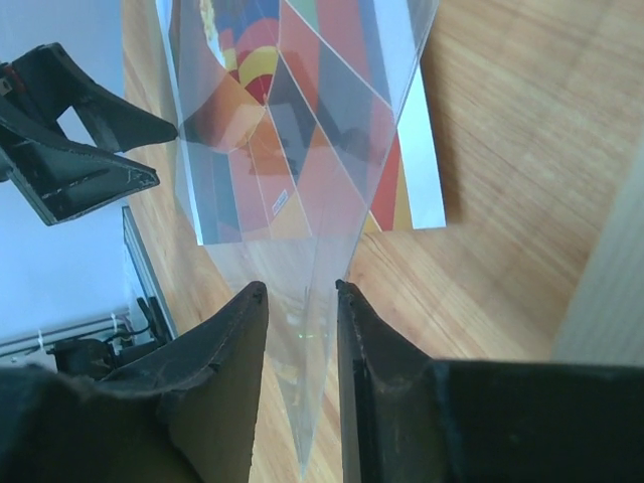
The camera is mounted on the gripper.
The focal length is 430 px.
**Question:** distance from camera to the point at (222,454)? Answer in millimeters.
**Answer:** 86

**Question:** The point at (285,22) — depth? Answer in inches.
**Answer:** 8.2

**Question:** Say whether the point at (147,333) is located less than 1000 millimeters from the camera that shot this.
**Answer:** yes

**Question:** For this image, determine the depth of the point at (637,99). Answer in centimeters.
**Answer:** 10.1

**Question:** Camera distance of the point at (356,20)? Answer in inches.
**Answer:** 6.6

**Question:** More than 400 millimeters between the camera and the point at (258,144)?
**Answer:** no

